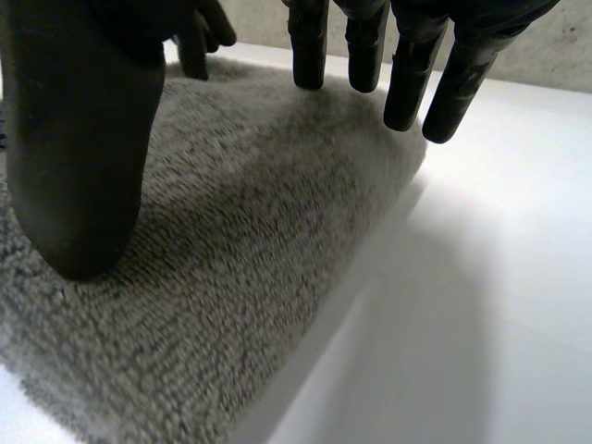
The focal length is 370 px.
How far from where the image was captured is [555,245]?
240 mm

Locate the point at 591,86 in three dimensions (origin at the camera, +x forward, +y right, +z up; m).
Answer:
(0.508, 0.420, 0.187)

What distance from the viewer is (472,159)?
33.2 cm

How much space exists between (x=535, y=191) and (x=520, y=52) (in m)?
0.36

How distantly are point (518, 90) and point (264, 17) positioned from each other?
0.52 m

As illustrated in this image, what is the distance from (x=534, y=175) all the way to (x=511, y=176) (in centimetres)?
2.1

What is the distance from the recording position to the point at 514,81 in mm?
557

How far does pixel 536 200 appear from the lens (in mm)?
281

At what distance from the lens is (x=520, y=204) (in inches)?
10.84

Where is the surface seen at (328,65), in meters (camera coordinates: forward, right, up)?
(0.647, 0.064, 0.274)

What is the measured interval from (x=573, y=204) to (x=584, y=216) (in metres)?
0.02

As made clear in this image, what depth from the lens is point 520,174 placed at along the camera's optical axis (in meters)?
0.31

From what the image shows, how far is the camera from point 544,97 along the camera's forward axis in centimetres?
49.4

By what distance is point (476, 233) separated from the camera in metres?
0.25

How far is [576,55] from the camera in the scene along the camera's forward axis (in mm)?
504

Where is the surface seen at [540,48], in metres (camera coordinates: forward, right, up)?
(0.523, 0.359, 0.247)
